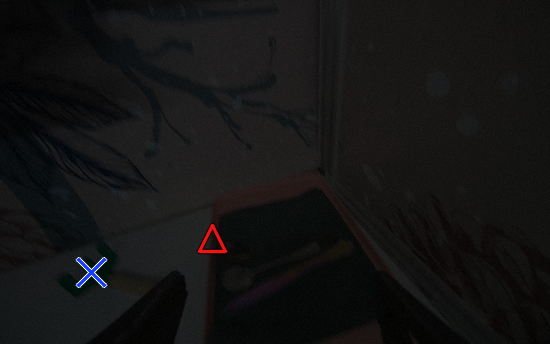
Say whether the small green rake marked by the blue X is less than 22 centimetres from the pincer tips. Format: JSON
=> {"estimate": false}
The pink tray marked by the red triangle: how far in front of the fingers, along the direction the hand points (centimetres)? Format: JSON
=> {"estimate_cm": 20.6}
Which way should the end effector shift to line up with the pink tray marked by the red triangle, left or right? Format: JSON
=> {"estimate": "left"}
